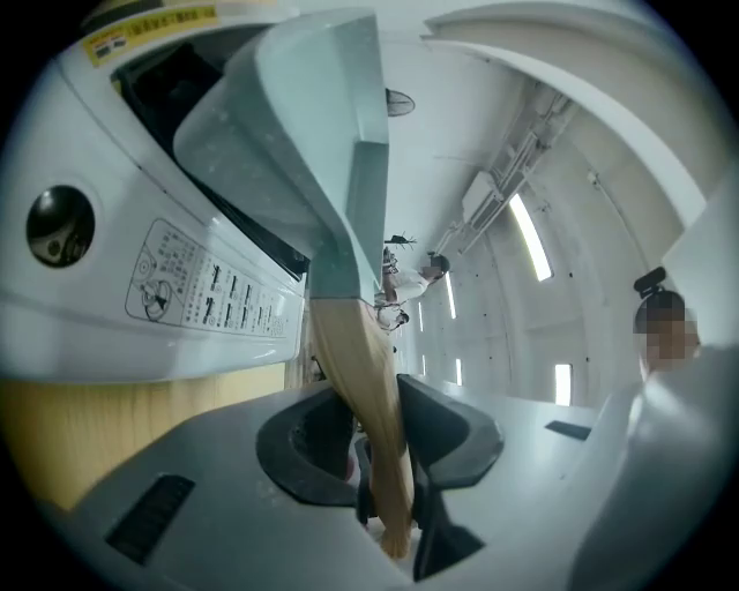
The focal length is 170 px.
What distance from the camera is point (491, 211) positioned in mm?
2845

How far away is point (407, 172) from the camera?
10.431 ft

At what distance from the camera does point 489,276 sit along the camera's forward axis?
379.0 cm

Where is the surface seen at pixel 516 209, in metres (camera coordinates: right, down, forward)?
(2.029, -1.188, 1.897)

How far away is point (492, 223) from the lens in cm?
331.0

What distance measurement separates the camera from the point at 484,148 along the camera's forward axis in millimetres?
2380

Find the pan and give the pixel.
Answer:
(305,126)

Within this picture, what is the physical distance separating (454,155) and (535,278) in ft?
8.92

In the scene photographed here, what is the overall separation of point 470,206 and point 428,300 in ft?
12.77

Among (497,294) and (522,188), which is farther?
(497,294)

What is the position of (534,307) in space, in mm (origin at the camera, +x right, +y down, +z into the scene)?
(2719, 235, 2311)

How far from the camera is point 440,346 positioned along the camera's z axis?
19.447 ft

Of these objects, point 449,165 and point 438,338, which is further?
point 438,338

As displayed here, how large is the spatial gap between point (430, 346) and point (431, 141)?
5899mm

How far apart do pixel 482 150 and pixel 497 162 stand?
0.38 m

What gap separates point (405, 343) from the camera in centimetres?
588.8

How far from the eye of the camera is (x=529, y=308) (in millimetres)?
2423

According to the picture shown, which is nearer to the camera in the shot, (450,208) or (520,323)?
(520,323)
